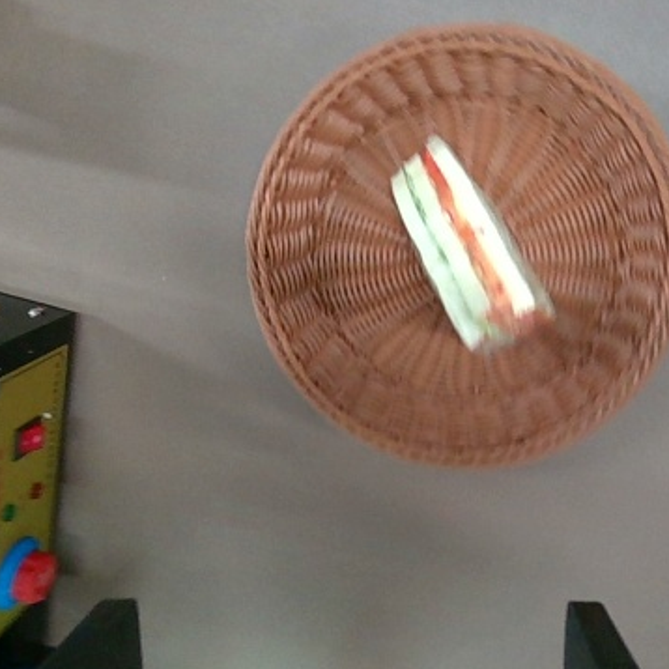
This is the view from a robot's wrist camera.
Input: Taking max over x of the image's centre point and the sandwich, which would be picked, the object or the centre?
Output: The object
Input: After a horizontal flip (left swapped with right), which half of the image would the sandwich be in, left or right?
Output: Left
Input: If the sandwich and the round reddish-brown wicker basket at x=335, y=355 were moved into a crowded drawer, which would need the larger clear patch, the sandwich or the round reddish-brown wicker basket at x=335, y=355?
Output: The round reddish-brown wicker basket
